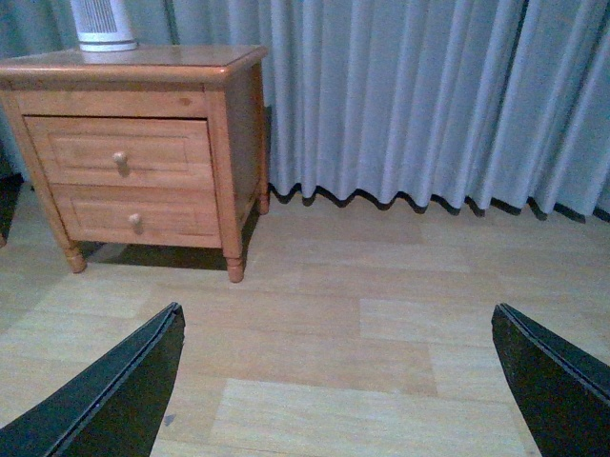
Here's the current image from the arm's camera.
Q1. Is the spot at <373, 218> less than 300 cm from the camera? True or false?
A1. True

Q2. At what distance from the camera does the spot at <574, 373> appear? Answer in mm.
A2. 74 mm

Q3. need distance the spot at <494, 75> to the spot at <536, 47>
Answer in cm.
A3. 10.7 cm

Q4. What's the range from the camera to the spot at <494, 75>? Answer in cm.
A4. 92.0 cm

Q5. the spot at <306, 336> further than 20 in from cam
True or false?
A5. True

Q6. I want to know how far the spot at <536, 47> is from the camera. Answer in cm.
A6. 89.3 cm

